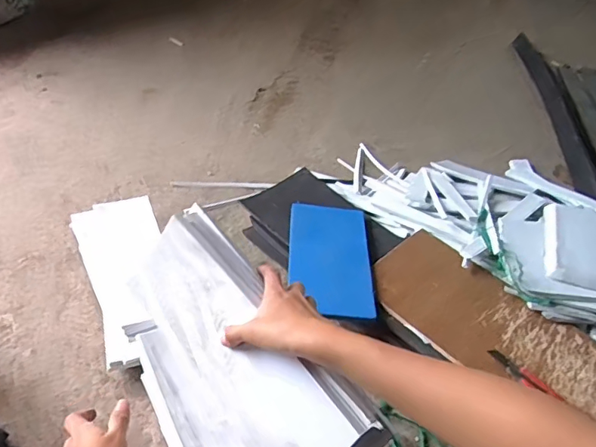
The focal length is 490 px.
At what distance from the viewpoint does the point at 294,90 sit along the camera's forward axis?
1.56m

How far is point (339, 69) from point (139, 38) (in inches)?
29.28

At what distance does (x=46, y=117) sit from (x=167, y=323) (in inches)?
41.71

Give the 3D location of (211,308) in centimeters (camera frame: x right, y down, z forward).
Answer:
(-8.7, 8.6, 49.7)

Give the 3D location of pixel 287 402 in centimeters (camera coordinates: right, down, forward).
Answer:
(-1.0, 16.4, 44.9)

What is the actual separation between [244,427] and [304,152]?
3.102ft

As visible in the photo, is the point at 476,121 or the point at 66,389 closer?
the point at 66,389

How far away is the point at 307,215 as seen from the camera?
99.7 centimetres

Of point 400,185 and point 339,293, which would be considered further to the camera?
point 400,185

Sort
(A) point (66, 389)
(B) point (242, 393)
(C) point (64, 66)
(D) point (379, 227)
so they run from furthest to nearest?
(C) point (64, 66)
(D) point (379, 227)
(A) point (66, 389)
(B) point (242, 393)

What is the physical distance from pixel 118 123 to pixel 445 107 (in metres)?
1.08

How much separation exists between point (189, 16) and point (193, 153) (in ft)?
3.46

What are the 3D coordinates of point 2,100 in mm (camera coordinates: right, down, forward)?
(-824, -345, 1375)

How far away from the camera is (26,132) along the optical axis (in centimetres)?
127.6

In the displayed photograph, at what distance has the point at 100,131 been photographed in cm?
131.3

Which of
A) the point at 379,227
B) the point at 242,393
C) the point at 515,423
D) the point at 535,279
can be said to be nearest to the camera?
the point at 515,423

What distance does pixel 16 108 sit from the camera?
4.438 ft

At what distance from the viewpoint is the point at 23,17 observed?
1820 millimetres

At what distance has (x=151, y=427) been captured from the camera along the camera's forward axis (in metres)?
0.73

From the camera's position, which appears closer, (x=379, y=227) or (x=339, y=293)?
(x=339, y=293)

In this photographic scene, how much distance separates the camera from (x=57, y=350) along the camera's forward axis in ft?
2.65

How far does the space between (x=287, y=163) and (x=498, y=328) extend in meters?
0.67

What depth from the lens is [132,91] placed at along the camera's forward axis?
1.48 m
